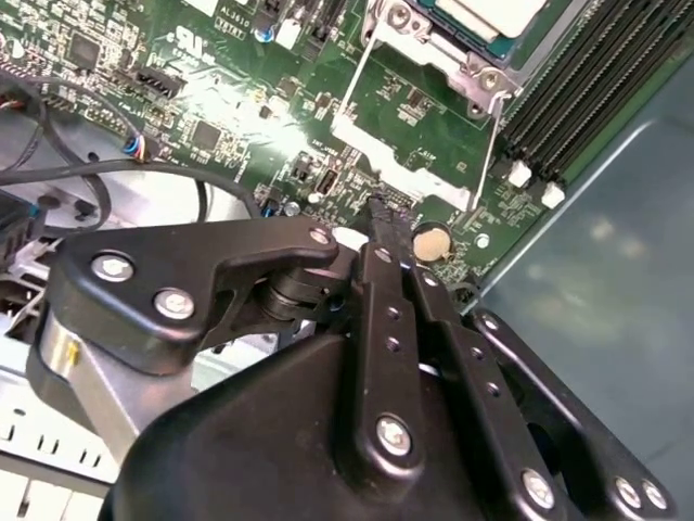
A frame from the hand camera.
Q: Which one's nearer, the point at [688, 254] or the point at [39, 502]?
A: The point at [688, 254].
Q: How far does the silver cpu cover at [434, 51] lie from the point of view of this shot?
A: About 6.8 in.
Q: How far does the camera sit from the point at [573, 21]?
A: About 6.7 in.
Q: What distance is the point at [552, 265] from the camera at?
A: About 7.9 in.
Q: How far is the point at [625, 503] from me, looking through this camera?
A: About 3.0 in.
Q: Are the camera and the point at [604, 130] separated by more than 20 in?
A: No.
